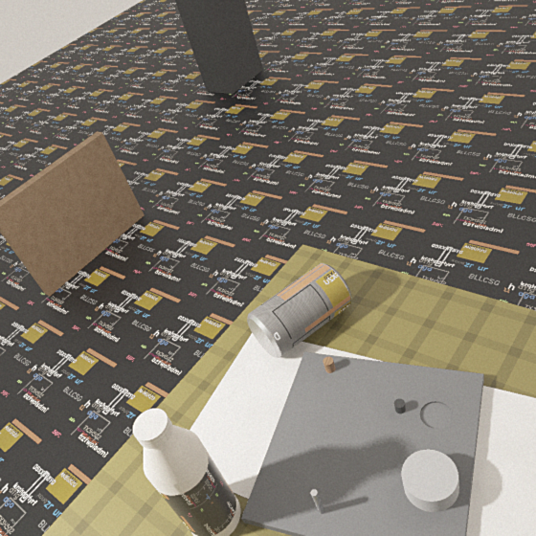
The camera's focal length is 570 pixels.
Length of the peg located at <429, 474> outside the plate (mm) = 21
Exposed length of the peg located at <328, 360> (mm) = 16
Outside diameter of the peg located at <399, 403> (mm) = 11
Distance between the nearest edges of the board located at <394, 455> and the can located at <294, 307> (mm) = 12
